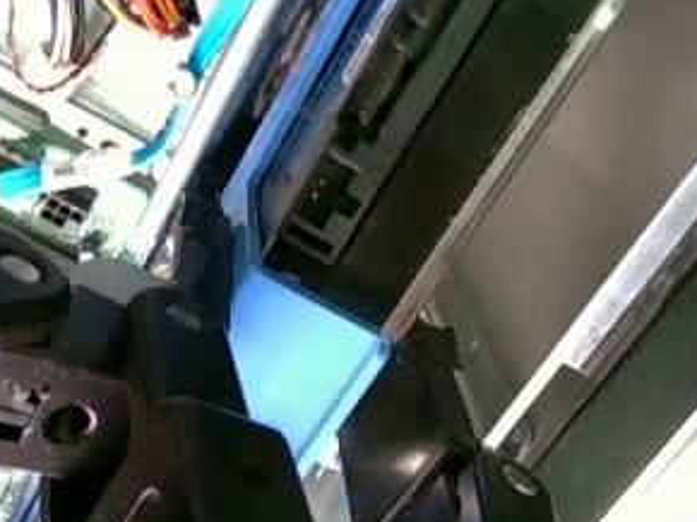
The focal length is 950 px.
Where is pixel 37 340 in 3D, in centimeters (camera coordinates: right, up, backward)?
(-3.3, -0.8, -9.9)

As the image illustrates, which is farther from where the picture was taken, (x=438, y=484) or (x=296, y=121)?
(x=296, y=121)

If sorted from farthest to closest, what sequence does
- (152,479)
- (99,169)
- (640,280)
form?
(99,169)
(640,280)
(152,479)

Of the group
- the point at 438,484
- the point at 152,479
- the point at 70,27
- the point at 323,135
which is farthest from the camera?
the point at 70,27

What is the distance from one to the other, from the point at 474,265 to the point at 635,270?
0.142m

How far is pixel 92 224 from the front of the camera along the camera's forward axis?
12.71 inches

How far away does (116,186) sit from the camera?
0.320 meters

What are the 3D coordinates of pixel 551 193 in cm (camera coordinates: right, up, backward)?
(5.9, 1.9, -28.9)

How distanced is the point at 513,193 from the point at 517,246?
0.033 meters

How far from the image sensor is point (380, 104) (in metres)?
0.141

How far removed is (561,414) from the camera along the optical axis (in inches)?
7.22

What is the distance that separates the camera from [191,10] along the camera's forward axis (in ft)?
0.969

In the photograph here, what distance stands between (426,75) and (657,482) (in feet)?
1.020

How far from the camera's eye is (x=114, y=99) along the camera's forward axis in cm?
32.0

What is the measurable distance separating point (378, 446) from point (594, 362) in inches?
2.37

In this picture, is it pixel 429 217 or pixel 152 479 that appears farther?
pixel 429 217

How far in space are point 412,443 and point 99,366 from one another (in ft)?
0.159

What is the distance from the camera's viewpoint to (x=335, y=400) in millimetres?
144

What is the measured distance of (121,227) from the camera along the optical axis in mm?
324

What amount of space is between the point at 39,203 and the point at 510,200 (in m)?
0.156

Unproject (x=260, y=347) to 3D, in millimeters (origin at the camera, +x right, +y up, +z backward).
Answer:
(-13, -13, -143)

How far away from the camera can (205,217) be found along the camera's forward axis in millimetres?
157
